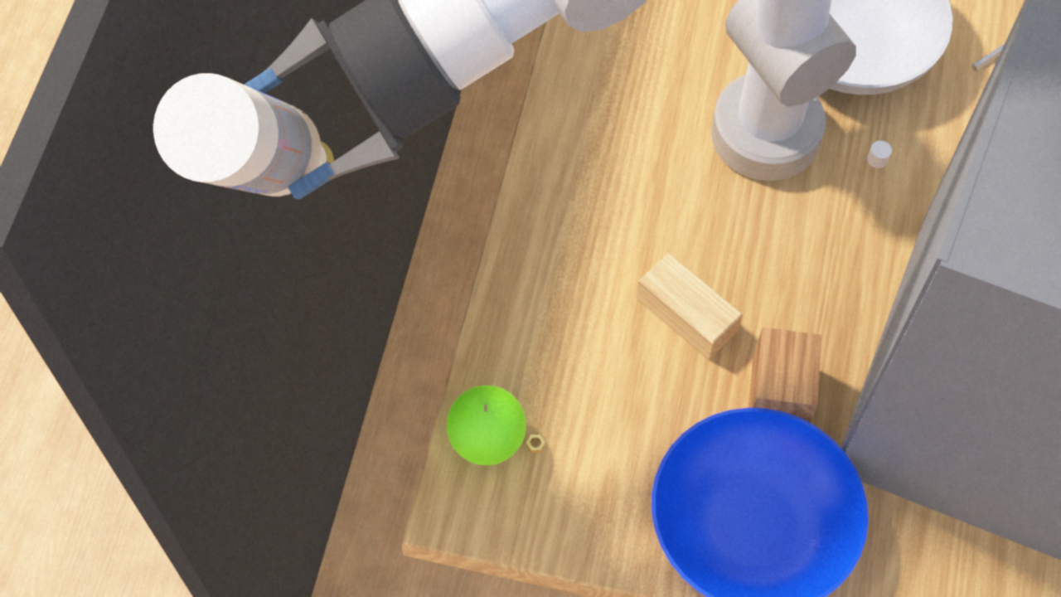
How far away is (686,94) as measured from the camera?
1.393 m

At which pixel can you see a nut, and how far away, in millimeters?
(537, 439), 1237 millimeters

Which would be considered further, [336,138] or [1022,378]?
[336,138]

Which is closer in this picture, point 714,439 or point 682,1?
point 714,439

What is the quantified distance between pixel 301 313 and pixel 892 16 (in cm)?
63.4

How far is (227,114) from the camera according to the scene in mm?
873

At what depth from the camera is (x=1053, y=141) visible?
969mm

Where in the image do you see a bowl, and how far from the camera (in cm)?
(759, 507), 121.3 cm

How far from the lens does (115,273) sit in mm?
1033

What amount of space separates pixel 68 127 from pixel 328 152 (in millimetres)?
221

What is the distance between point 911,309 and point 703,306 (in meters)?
0.285

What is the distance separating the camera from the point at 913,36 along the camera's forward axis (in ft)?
4.623

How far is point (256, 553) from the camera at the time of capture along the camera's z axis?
1.585 meters

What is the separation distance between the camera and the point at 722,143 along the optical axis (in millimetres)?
1340

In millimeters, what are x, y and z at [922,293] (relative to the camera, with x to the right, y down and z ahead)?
(242, -3, 969)

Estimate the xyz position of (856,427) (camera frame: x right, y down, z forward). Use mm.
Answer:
(240, 95, 1160)

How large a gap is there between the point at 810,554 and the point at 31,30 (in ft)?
5.132

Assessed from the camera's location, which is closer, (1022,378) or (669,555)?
(1022,378)

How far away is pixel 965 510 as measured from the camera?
1195 mm
